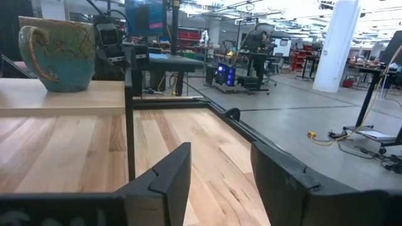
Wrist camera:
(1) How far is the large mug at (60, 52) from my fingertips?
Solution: 308 millimeters
